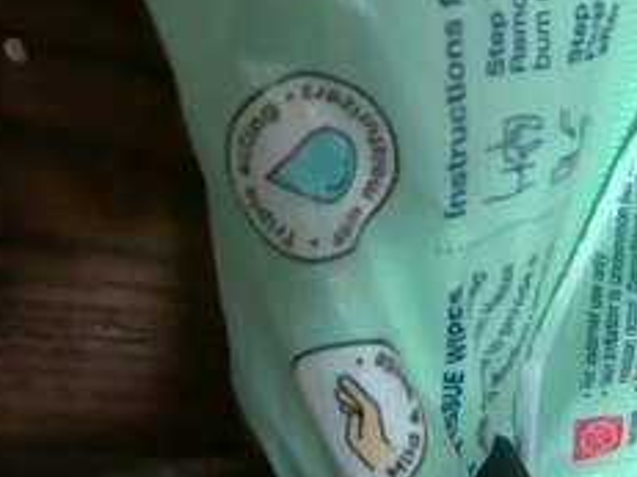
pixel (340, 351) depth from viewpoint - 0.072 m
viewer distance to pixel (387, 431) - 0.074 m
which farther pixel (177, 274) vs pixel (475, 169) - Pixel (177, 274)
